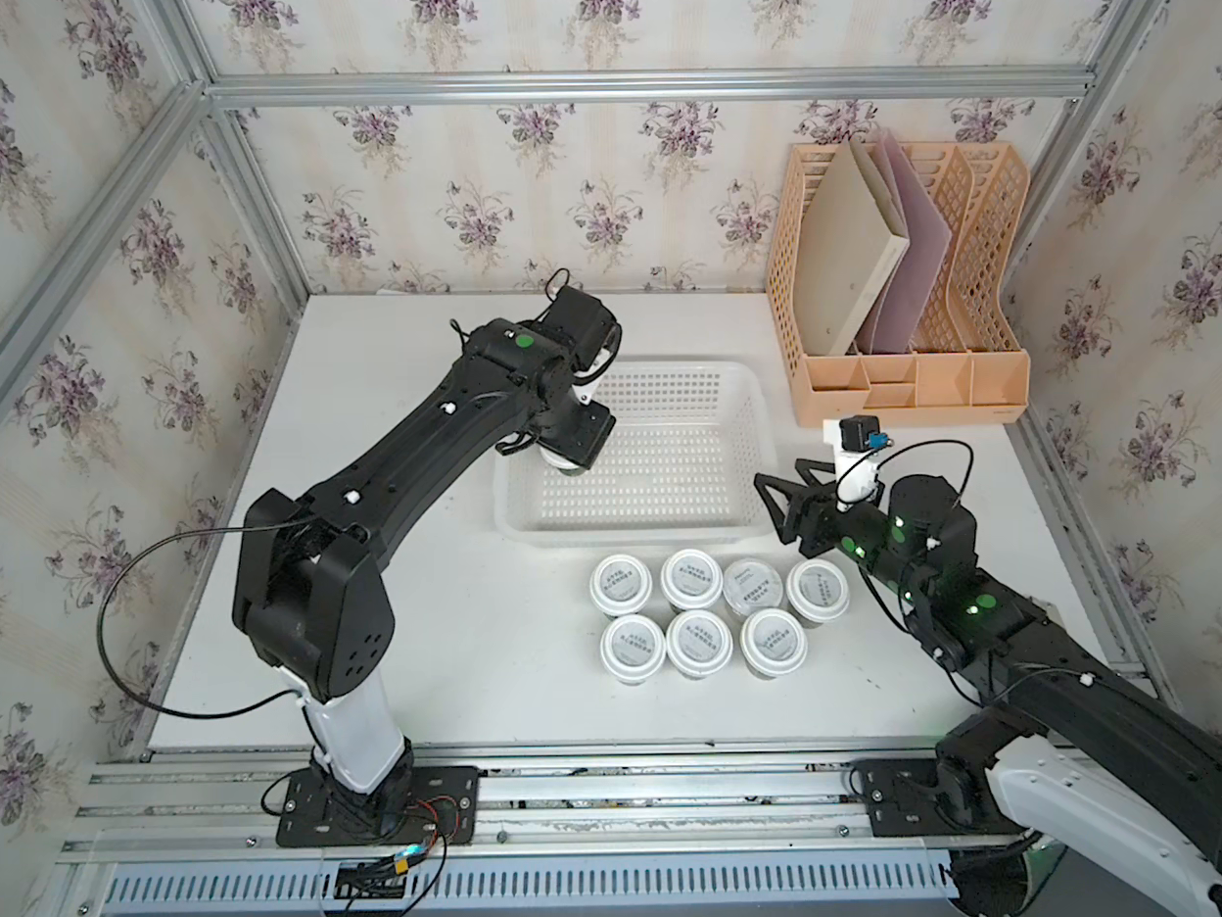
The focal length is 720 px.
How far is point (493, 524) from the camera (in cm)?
85.1
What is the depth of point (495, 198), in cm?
114.1
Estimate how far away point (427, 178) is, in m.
1.113
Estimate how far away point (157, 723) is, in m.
0.800
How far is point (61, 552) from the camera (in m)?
0.742
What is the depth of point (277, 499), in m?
0.469
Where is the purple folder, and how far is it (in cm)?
(891, 318), 105.4 cm
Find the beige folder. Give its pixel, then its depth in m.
(853, 215), 0.959 m
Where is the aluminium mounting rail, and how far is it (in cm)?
(1012, 812), 62.3 cm
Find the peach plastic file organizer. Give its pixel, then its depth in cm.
(887, 264), 90.1 cm
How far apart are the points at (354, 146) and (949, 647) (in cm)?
99.2
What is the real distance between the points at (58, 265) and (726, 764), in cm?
86.1
